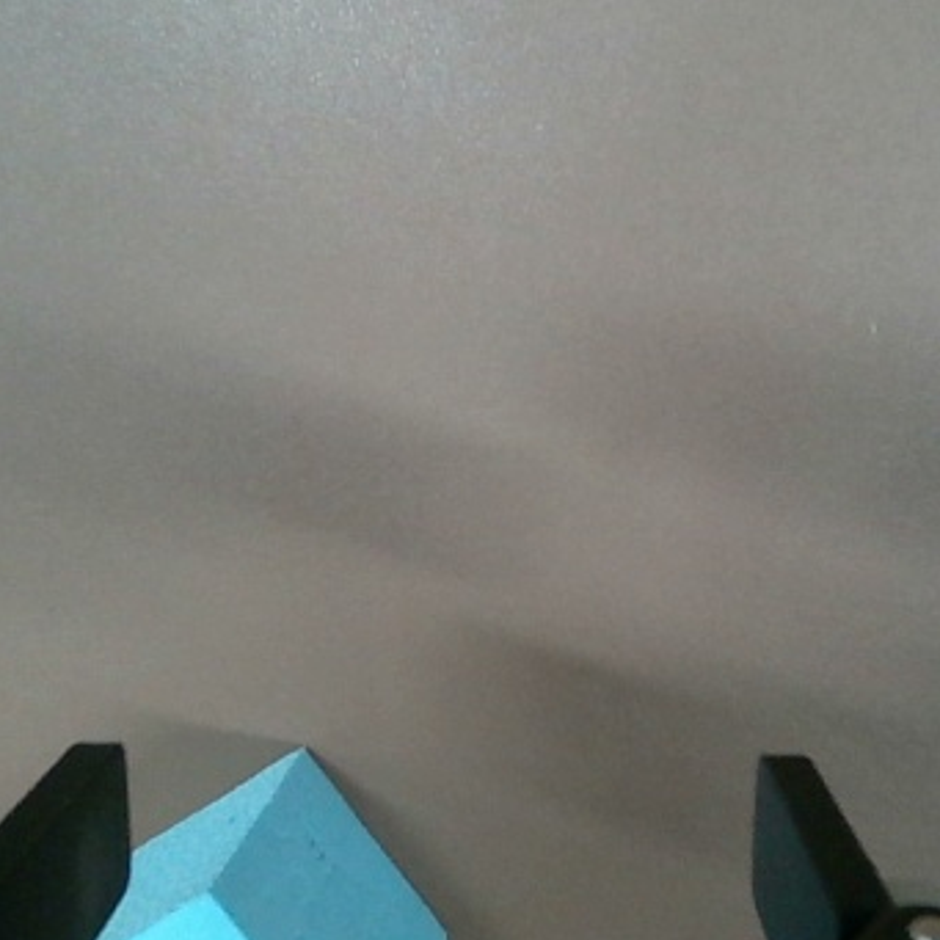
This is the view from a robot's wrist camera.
Along the direction of approach, how far does the light blue block located at (246, 924) lie ahead of the tips? Report lengths in cm. Leave out the unit. 4.1
Does the light blue block located at (246, 924) sit on the left-hand side of the gripper in this picture? (Y/N) Y
In the wrist camera's image, what's the vertical gap between the light blue block located at (246, 924) and the gripper's pointing direction? Report lengths in cm. Leave out the unit. Count down as positive. +4.4
